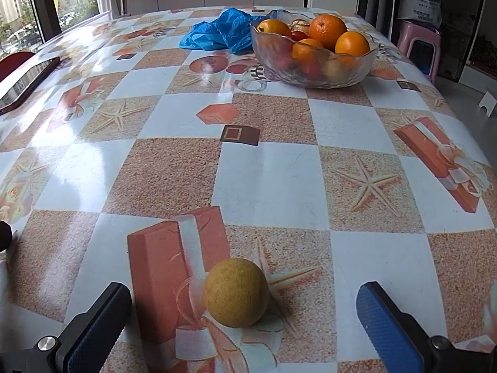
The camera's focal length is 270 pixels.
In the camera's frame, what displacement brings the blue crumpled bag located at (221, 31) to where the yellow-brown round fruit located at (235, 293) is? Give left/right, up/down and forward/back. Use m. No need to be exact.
0.02 to the right; 0.24 down; 0.17 back

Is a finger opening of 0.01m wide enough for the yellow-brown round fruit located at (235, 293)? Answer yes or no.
No.

